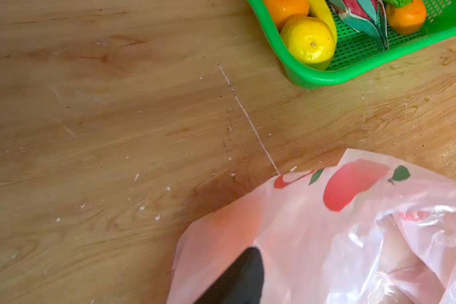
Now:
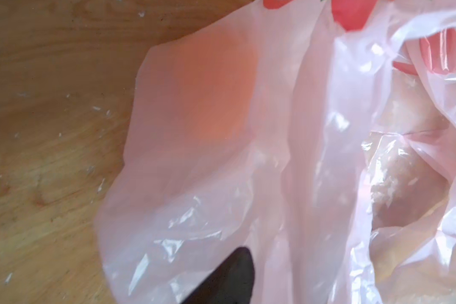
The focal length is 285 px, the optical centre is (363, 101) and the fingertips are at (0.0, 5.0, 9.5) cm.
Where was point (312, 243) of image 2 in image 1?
out of view
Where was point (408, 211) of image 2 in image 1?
out of view
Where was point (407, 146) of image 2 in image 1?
[393, 284]
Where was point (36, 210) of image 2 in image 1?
out of view
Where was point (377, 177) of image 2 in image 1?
out of view
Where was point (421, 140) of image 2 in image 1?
[404, 278]
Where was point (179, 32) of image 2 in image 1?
[188, 222]
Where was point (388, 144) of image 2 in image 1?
[376, 283]
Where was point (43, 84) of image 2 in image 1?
[75, 295]
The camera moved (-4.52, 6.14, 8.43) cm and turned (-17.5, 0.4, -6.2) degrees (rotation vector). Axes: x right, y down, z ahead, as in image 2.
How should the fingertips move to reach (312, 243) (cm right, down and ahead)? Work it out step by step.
In image 1: out of view, so can't triangulate
Depth by eye: about 11.6 cm
Right of the camera: about -2.1 cm
Down from the camera: about 5.4 cm
From the fingertips = (right, down, depth) - fingertips = (-2.1, 5.4, 11.6) - (0.0, 5.0, 9.5) = (-2.1, 0.4, 2.1) cm
Between the fingers? no
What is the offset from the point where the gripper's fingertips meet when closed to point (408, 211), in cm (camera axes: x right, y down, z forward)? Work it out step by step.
In image 1: out of view, so can't triangulate
Depth by eye: about 29.6 cm
Right of the camera: about 4.6 cm
Down from the camera: about 10.7 cm
From the fingertips = (right, down, depth) - fingertips = (4.6, 10.7, 29.6) - (0.0, 5.0, 9.5) = (4.6, 5.7, 20.1) cm
Between the fingers? no
